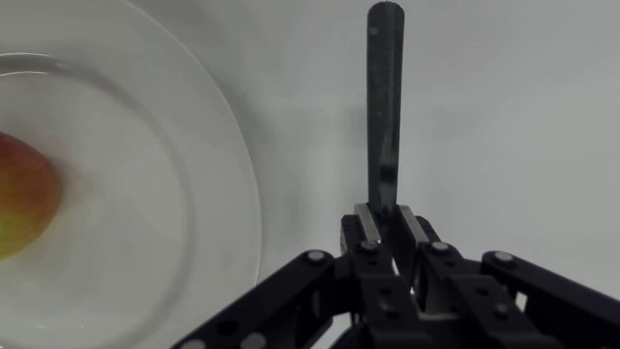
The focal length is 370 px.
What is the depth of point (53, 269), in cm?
21.6
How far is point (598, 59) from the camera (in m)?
0.201
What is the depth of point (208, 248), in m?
0.203
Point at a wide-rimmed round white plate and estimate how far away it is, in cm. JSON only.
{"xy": [221, 169], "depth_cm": 19.5}
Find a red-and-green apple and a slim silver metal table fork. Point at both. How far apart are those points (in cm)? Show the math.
Red-and-green apple: at (8, 196), depth: about 16.3 cm
Slim silver metal table fork: at (385, 88), depth: about 15.8 cm
Difference in the image plane: about 17.2 cm
Depth difference = 16.3 - 15.8 = 0.5 cm
Distance = sqrt(difference in the image plane^2 + depth difference^2) = sqrt(17.2^2 + 0.5^2) = 17.2 cm
